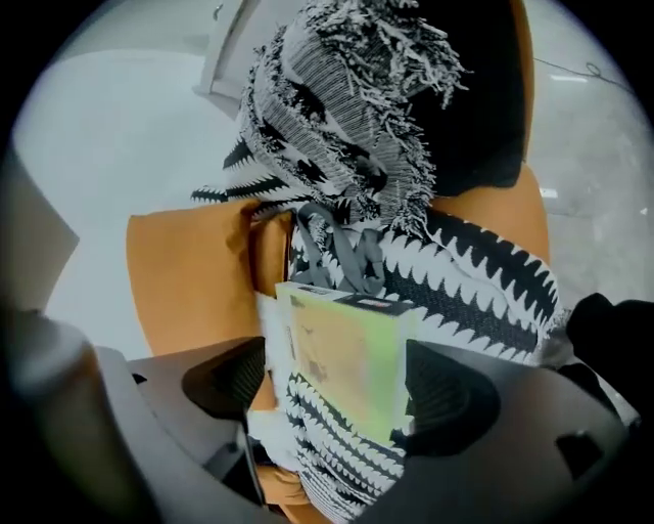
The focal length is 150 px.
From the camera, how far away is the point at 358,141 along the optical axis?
11.8 centimetres

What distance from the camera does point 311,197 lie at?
0.26 metres

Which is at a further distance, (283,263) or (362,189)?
(283,263)

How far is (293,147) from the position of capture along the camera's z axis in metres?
0.14

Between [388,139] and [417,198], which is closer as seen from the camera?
[388,139]

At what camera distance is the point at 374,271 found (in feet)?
0.63

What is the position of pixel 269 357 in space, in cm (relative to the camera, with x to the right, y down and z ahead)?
(-14.5, 21.9, 32.0)

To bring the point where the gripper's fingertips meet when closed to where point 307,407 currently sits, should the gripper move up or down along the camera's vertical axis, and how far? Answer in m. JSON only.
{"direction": "down", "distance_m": 0.271}

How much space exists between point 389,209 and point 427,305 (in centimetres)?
11.7

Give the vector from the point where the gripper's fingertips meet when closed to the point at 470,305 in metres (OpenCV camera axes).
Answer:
(0.142, -0.014, 0.011)

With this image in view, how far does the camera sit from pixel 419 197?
148 mm

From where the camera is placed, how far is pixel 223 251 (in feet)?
0.77

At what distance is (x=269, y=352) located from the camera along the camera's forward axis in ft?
1.05

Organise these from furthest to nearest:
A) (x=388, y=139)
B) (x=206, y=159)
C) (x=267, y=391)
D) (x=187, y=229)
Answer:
1. (x=206, y=159)
2. (x=267, y=391)
3. (x=187, y=229)
4. (x=388, y=139)

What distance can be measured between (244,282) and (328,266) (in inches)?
6.37

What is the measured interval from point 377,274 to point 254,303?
0.25 meters

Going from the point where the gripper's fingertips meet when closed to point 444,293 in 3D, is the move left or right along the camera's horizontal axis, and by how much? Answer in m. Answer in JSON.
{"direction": "right", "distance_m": 0.121}

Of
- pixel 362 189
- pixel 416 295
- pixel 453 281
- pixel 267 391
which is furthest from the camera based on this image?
pixel 267 391

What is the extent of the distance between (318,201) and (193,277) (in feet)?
0.87

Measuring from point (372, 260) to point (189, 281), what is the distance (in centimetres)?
32.2

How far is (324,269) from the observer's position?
0.26 metres

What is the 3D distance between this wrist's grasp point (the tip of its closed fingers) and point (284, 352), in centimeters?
27.7

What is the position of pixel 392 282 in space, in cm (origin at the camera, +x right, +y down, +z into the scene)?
(7.3, 2.2, 17.5)

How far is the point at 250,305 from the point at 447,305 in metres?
0.32

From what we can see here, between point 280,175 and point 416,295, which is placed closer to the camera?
point 416,295

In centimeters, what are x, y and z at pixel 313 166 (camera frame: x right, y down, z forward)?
(-2.1, -11.7, 16.6)

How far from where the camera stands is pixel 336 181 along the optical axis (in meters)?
0.18
